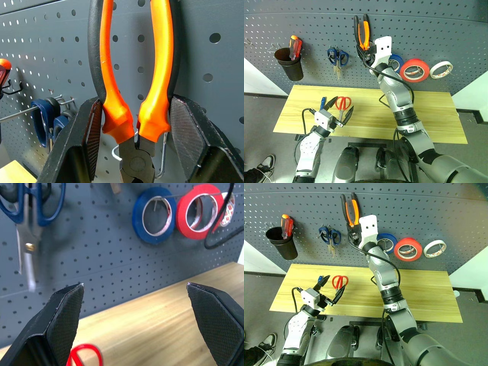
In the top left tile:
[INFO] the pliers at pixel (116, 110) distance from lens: 85 mm
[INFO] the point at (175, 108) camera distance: 85 mm
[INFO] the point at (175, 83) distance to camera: 87 mm
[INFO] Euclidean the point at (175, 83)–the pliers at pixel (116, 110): 38 mm
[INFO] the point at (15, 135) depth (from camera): 437 mm
